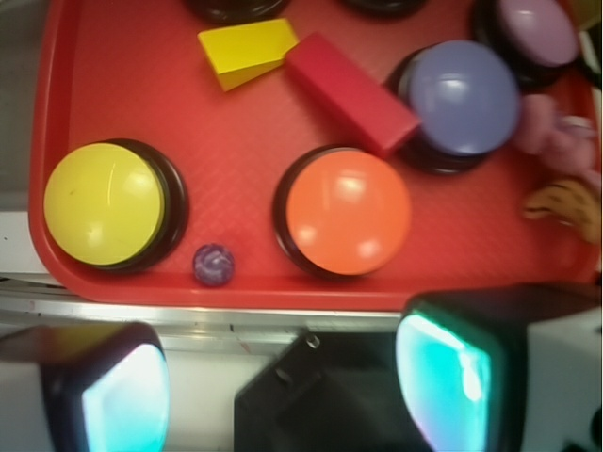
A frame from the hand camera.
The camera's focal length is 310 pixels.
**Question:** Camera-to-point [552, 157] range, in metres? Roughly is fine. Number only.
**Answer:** 0.18

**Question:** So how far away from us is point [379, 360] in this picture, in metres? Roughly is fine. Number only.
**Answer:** 0.19

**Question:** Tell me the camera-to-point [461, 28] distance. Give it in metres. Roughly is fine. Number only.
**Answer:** 0.21

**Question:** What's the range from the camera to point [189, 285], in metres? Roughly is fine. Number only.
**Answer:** 0.20

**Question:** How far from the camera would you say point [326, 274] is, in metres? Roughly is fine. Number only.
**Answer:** 0.19

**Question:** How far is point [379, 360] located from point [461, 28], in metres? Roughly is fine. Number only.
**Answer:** 0.24

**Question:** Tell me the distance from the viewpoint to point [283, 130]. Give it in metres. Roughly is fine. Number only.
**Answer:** 0.21

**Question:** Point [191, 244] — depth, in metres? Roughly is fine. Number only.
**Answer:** 0.21

